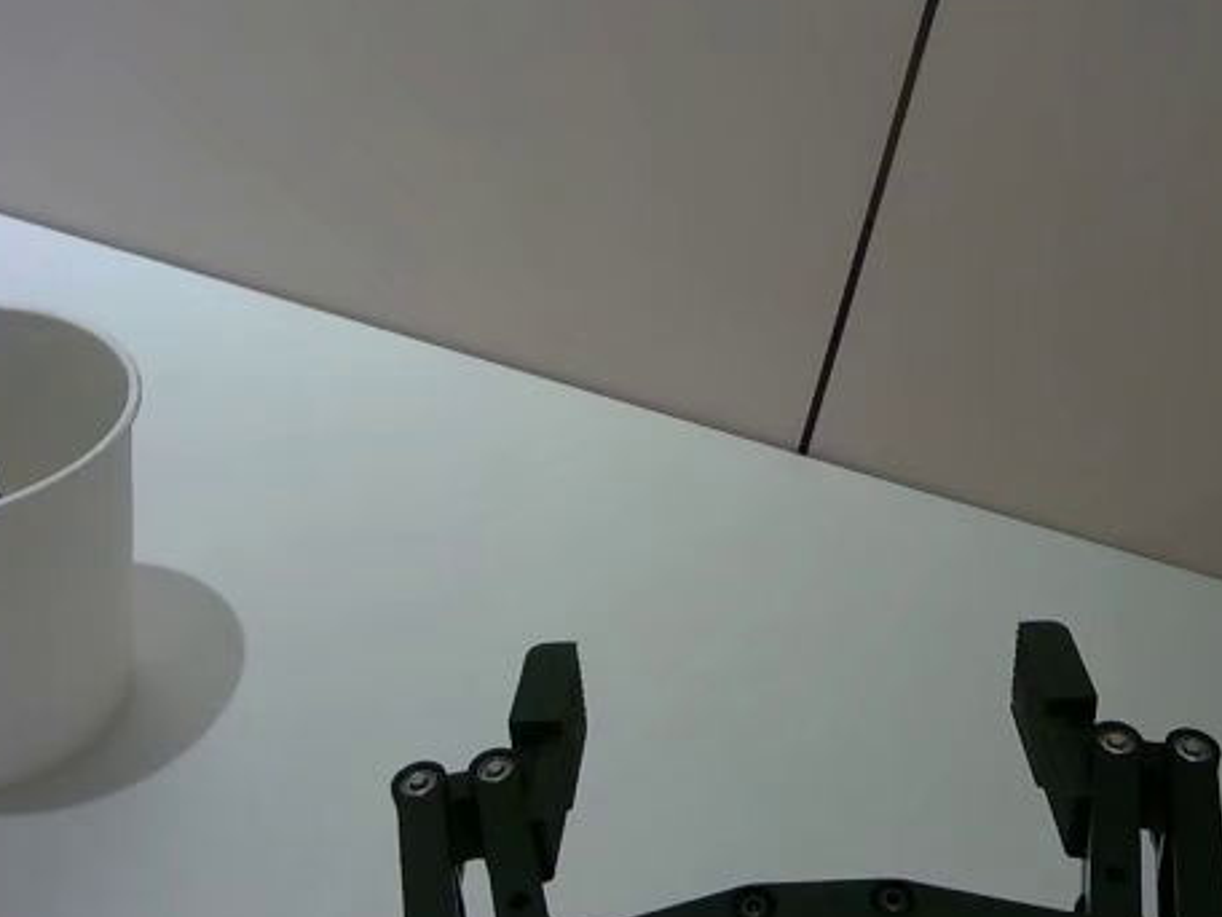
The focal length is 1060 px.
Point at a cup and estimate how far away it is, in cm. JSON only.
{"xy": [17, 567], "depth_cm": 24.6}
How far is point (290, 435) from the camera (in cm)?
43.2
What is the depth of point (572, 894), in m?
0.31
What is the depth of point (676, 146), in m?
0.43
